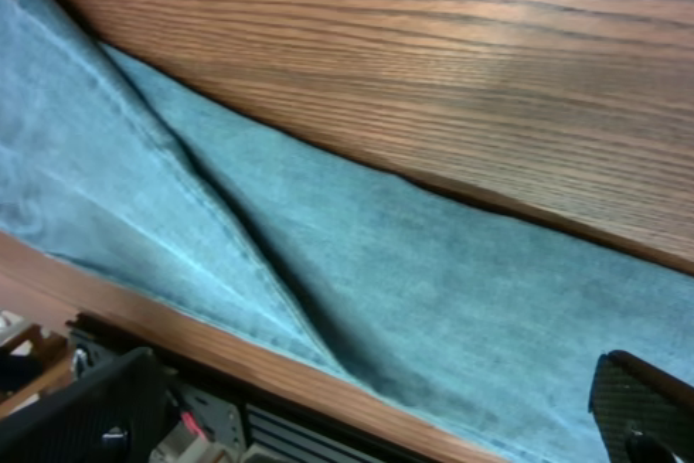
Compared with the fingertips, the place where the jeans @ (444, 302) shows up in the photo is higher.
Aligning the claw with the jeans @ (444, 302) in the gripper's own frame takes 1.6 in to the right and 4.2 in down.
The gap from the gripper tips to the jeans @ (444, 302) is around 8.1 in.
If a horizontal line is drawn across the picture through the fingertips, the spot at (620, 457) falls below it.
